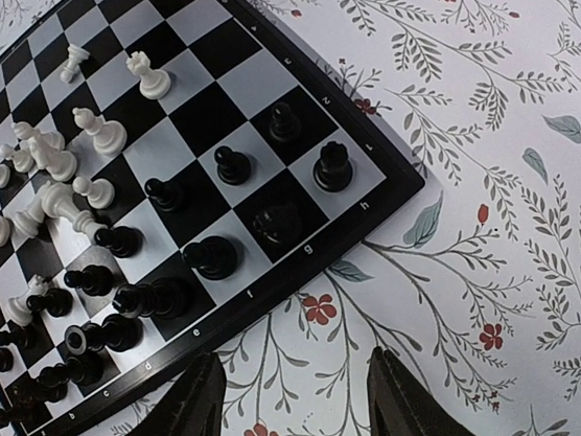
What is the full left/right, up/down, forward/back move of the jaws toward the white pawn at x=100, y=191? 3.8 inches left / 0.6 inches up / 3.3 inches forward
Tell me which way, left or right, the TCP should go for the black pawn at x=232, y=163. left
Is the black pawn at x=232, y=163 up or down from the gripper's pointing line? up
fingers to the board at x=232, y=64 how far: 6.0 inches
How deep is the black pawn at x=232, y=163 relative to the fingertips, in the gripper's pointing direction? 3.1 inches
